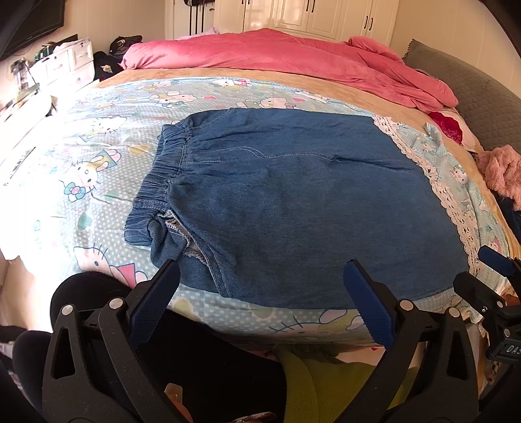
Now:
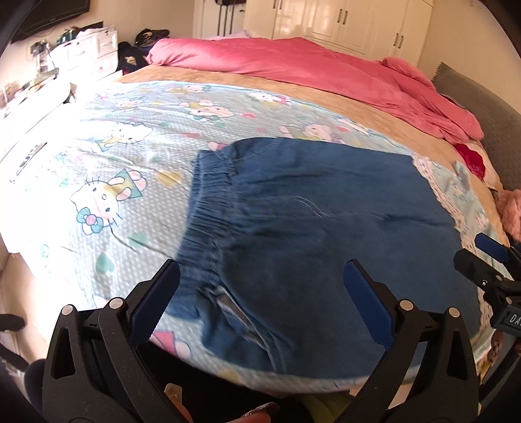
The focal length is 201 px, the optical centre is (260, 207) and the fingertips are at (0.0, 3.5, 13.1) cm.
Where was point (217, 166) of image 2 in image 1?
[177, 134]
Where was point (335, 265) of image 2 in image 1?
[277, 196]
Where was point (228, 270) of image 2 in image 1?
[176, 198]
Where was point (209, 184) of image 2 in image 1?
[169, 147]
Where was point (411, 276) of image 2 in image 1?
[367, 207]
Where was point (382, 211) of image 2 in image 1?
[329, 153]
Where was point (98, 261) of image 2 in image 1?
[80, 219]
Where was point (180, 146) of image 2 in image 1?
[149, 127]
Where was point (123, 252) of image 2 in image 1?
[99, 207]
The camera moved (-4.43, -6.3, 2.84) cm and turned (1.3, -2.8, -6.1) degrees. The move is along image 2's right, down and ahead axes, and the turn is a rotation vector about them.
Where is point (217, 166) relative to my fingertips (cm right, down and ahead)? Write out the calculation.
Match in image 1: (177, 134)
Lens distortion: too large to triangulate
Depth ≈ 24.4 cm
Right of the camera = (x − centre x) × depth / focal length = (217 − 260) × 24.4 / 201 = -5.2 cm
Down from the camera = (y − centre y) × depth / focal length = (166 − 207) × 24.4 / 201 = -5.0 cm
From the fingertips = (right, down, depth) − fingertips = (-5.2, -5.0, 24.4) − (0.0, 3.5, 13.1) = (-5.2, -8.5, 11.3) cm
Is that point where the fingertips would close? no
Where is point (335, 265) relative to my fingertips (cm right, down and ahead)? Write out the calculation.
Match in image 1: (277, 196)
Lens distortion: too large to triangulate
Depth ≈ 18.2 cm
Right of the camera ≈ 7.4 cm
Down from the camera ≈ 5.7 cm
From the fingertips = (right, down, depth) − fingertips = (7.4, 5.7, 18.2) − (0.0, 3.5, 13.1) = (7.4, 2.2, 5.1) cm
Is that point where the fingertips would close? no
